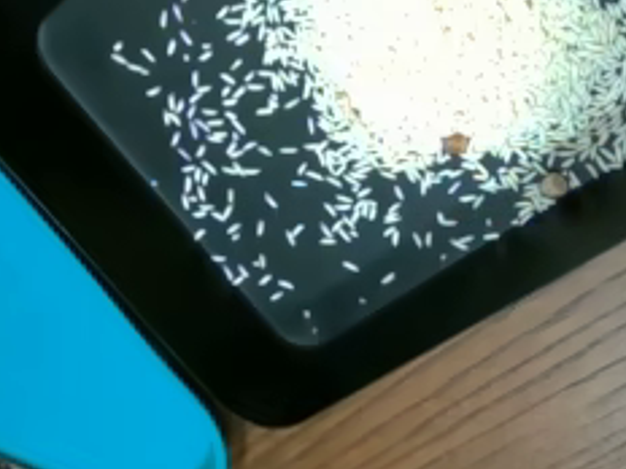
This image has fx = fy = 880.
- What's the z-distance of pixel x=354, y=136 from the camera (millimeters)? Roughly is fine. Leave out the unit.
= 317
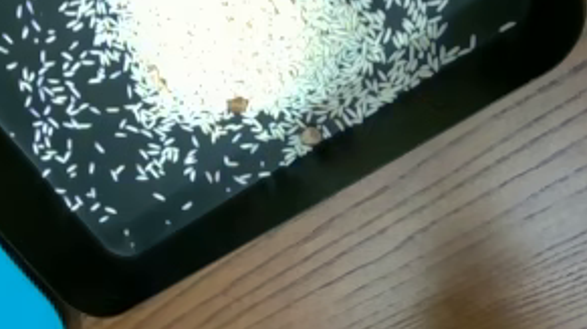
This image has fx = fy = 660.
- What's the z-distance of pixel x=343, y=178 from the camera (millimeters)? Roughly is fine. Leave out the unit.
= 296
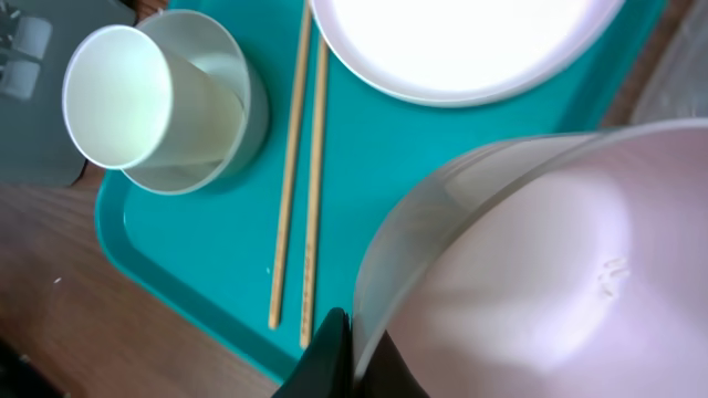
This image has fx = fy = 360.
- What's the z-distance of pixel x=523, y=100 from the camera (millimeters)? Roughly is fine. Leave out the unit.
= 215
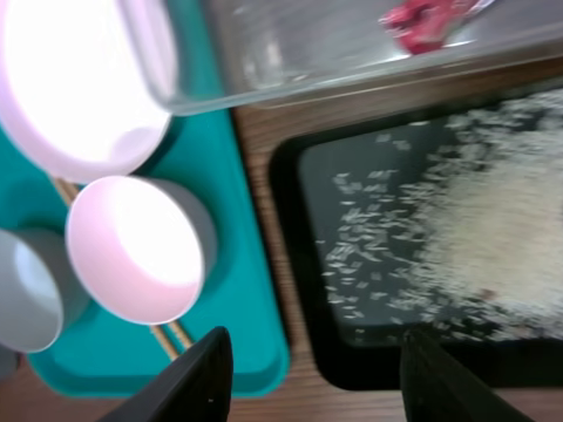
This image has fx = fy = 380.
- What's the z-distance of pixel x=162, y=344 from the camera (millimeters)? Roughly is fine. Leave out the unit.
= 372
